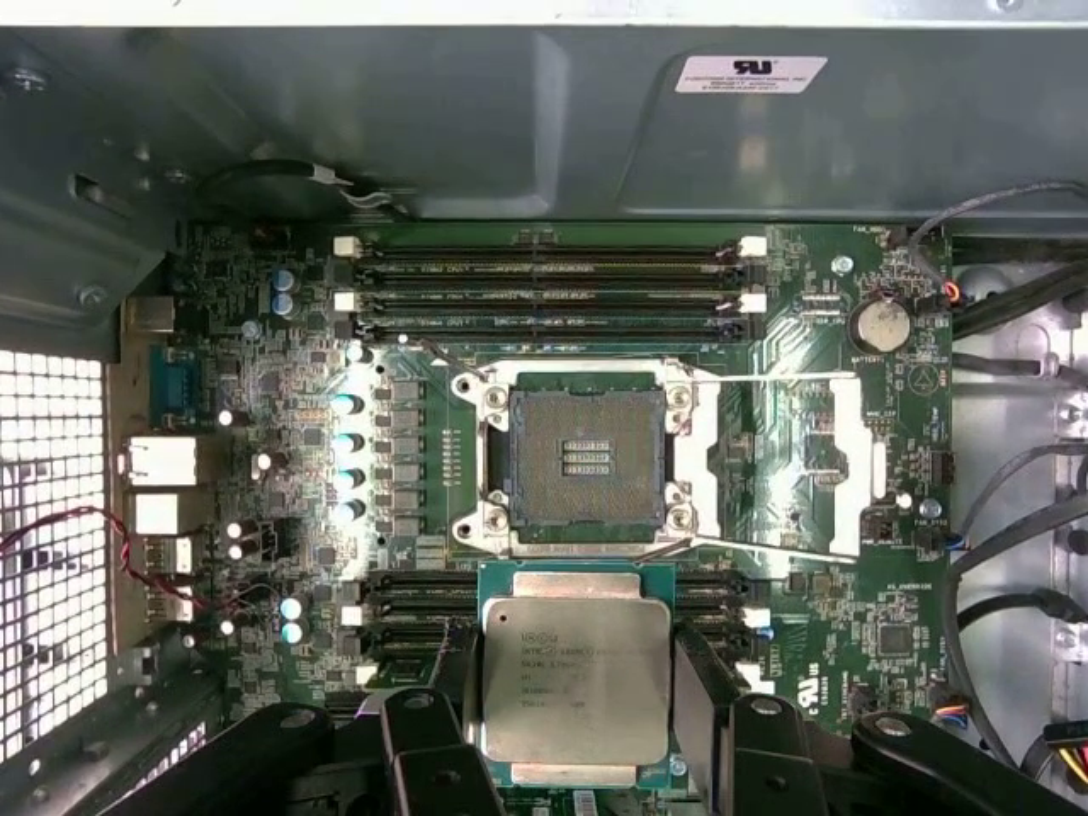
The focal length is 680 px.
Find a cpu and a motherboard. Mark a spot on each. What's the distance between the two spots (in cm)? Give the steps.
Cpu: at (577, 679), depth ≈ 15.1 cm
Motherboard: at (257, 427), depth ≈ 26.1 cm
Gap across the image ≈ 13.1 cm
Depth gap = 26.1 - 15.1 = 11.0 cm
Distance = √(gap across the image² + depth gap²) = √(13.1² + 11.0²) = 17.1 cm
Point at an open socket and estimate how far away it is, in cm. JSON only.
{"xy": [590, 461], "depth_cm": 25.8}
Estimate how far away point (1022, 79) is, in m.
0.150
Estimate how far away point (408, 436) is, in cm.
25.9
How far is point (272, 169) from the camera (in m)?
0.205
